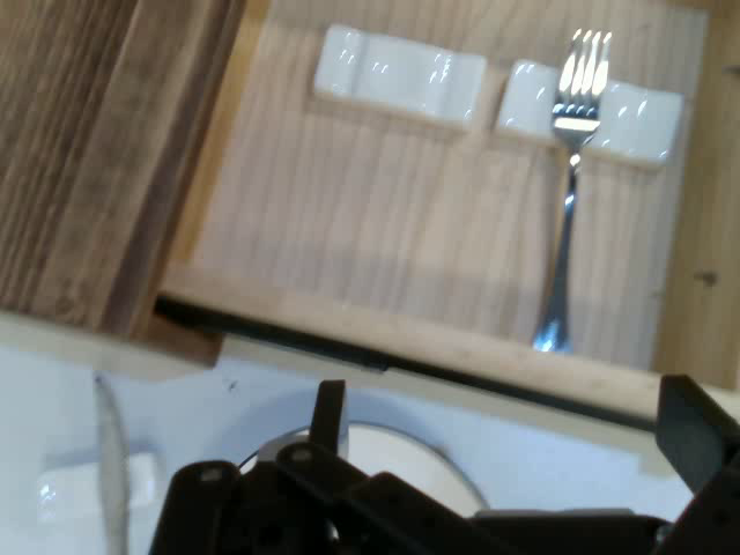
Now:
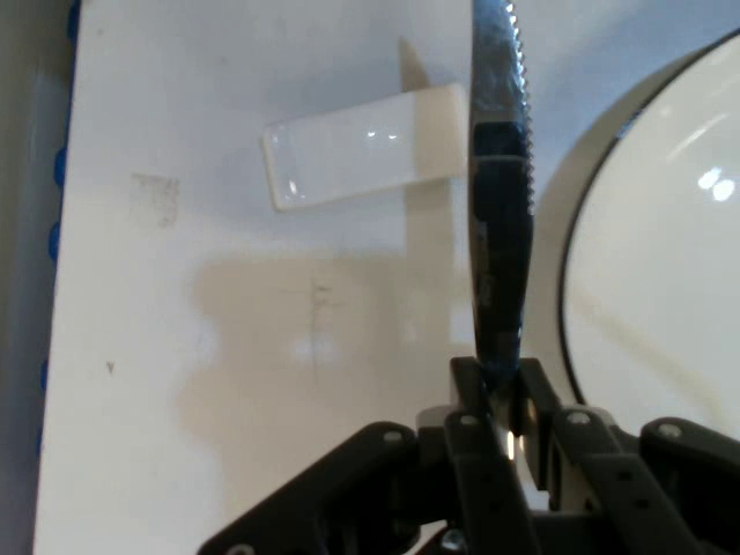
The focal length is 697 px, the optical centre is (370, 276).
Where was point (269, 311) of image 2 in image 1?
out of view
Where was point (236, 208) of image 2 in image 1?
[13, 529]
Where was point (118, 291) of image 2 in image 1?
out of view
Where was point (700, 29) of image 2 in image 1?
[286, 431]
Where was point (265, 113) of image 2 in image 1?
[39, 470]
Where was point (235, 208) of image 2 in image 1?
[12, 529]
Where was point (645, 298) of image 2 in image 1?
out of view
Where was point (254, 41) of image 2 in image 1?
[39, 426]
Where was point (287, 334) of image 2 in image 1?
out of view
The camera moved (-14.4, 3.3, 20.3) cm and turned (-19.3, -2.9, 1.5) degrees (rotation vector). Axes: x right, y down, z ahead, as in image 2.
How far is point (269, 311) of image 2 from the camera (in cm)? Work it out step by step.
Same point in image 1: out of view, so can't triangulate
Estimated depth ≈ 27.2 cm
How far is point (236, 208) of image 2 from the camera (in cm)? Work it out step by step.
Same point in image 1: (13, 529)
Lens distortion: small
With the camera's turn undone = (13, 529) rotated by (19.3, 2.9, -1.5) degrees = (80, 289)
Parallax in x = 80 - 236 = -156 px
Pixels from centre = 80 - 370 = -290 px
Depth = (focal length × move right - pixels from centre × move ahead) / parallax = (697 × (-14.4) - (-290) × 20.3) / (-156) = (-10036.8 - (-5887)) / (-156) = -4149.8 / (-156) = 26.6 cm
